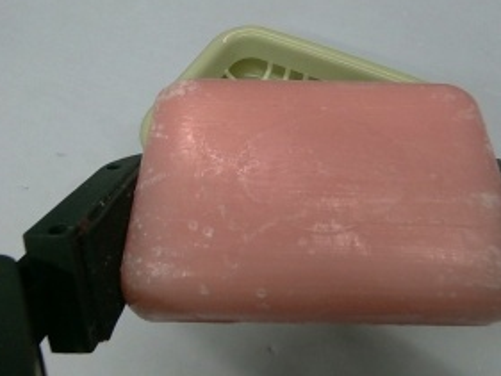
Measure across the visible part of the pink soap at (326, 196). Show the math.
Real size ≈ 5.0 cm
Edges: (324, 322), (328, 83)
Apparent size = √((328 − 324)² + (322 − 83)²) = 239 px
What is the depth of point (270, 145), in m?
0.08
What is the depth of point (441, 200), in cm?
7.4
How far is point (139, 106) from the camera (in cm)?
21.1
